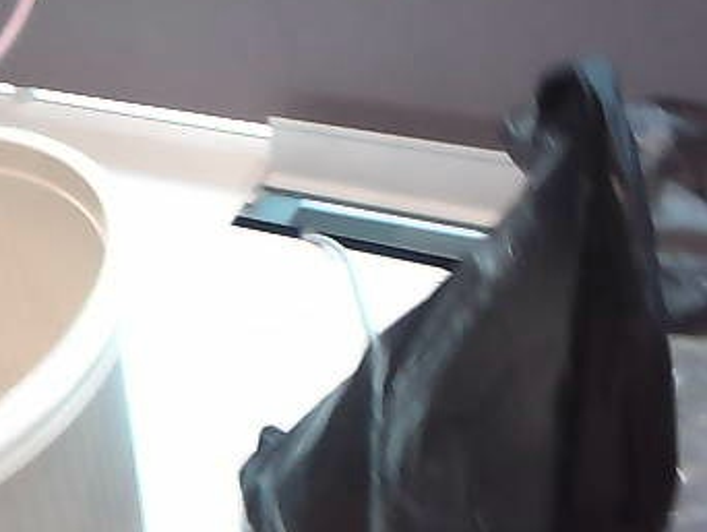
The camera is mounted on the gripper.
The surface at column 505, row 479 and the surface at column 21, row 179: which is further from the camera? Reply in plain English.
In terms of distance to the camera, between the surface at column 505, row 479 and the surface at column 21, row 179 the larger belongs to the surface at column 21, row 179.
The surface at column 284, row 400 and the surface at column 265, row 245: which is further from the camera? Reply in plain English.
In terms of distance to the camera, between the surface at column 284, row 400 and the surface at column 265, row 245 the larger belongs to the surface at column 265, row 245.
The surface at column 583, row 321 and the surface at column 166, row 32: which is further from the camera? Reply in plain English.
In terms of distance to the camera, between the surface at column 583, row 321 and the surface at column 166, row 32 the larger belongs to the surface at column 166, row 32.
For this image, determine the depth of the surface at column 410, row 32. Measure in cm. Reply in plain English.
In camera coordinates, the surface at column 410, row 32 has a depth of 78.4 cm.
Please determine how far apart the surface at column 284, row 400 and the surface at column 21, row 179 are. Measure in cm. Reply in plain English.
Straight-line distance, the surface at column 284, row 400 to the surface at column 21, row 179: 27.6 cm.
